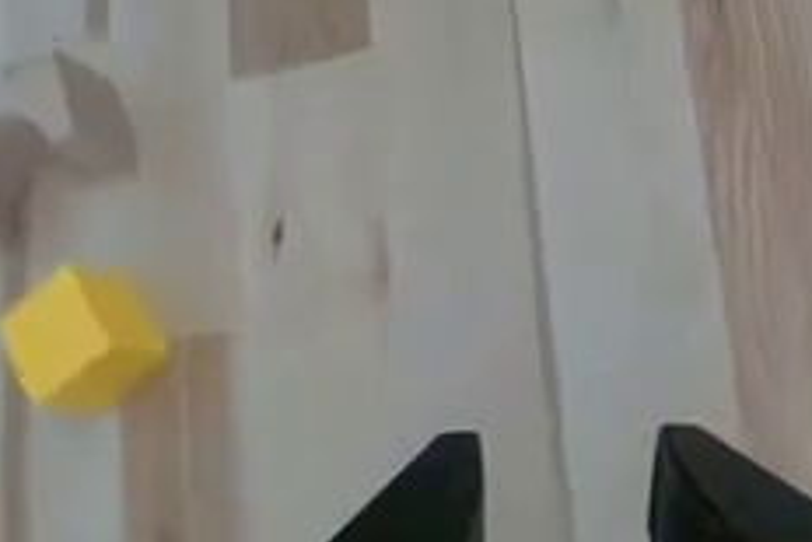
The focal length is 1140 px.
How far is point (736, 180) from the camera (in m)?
0.281
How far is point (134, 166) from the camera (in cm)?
35.0
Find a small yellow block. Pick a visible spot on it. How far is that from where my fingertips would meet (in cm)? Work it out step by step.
Where the fingertips would meet: pixel (568, 481), depth ≈ 10.9 cm
Small yellow block: pixel (82, 337), depth ≈ 30.9 cm
Forward = object depth − fingertip depth = 30.9 − 10.9 = 20.0 cm
Right of the fingertips ≈ -11.2 cm
Down from the fingertips ≈ -0.5 cm
Total distance = √(forward² + right² + down²) = √(20.0² + (-11.2)² + (-0.5)²) = 22.9 cm
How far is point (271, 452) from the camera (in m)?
0.315
